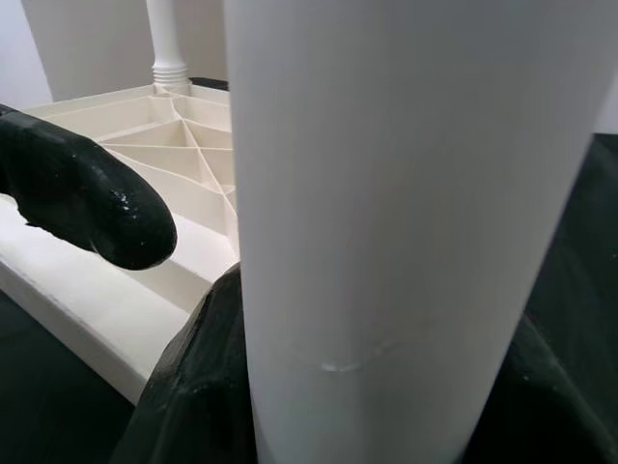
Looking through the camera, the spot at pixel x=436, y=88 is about 4.5 cm away.
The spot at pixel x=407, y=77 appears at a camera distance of 4.4 cm.
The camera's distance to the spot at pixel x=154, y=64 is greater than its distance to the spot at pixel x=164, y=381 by 46.1 cm.
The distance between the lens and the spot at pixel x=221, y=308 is 6.6 cm.
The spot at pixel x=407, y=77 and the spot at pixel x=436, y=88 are 0.4 cm apart.
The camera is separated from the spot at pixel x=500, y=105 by 4.6 cm.
